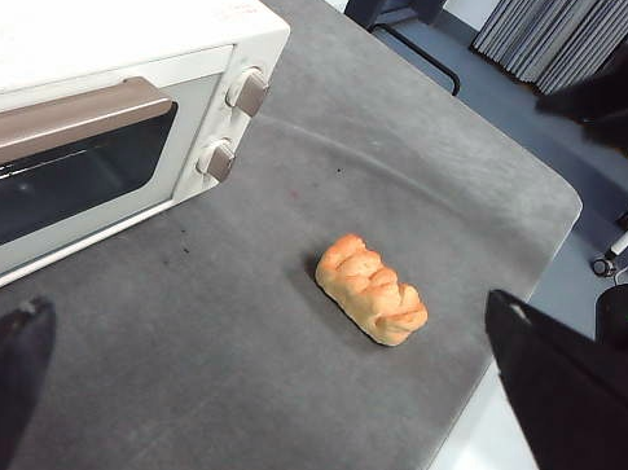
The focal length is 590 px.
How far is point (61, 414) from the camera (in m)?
0.378
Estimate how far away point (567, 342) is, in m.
0.094
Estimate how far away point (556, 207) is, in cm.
84.5
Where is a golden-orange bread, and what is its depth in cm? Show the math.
Location: (370, 289)
Endpoints: (328, 249), (412, 333)
Apparent size = sqrt((412 - 328)^2 + (333 - 249)^2) = 119 px
Real size: about 10.3 cm
Depth = focal length * real size / apparent size = 590 * 10.3 / 119 = 51.1 cm
